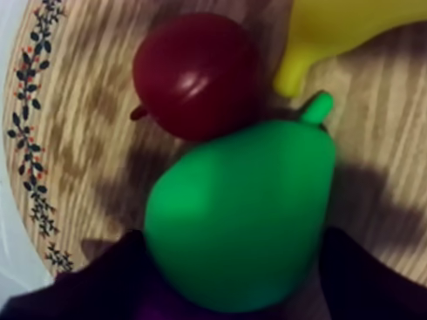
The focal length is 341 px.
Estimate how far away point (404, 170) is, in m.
0.141
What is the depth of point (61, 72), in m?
0.156
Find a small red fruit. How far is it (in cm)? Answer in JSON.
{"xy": [196, 73], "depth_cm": 10.7}
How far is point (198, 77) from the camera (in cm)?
10.7
